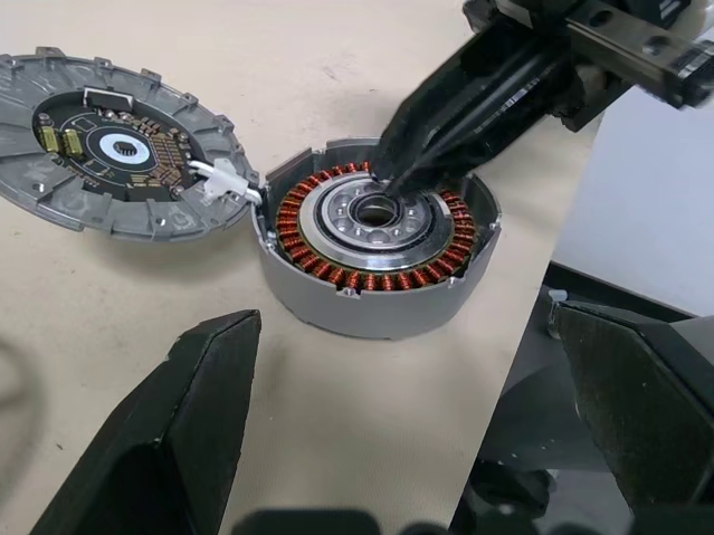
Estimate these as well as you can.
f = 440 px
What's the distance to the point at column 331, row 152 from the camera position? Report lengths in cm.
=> 18.6
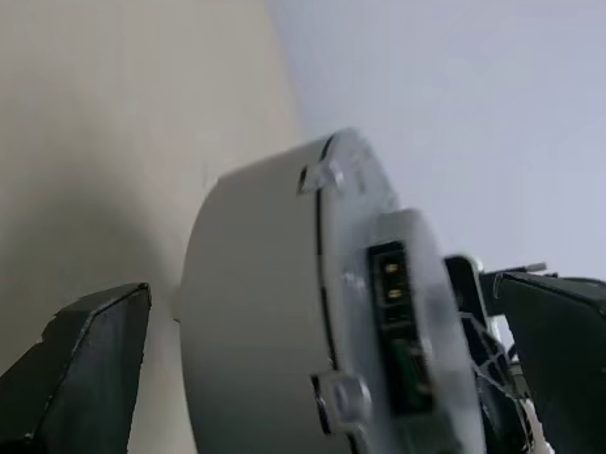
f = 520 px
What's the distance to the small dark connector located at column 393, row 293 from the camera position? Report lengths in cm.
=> 8.9
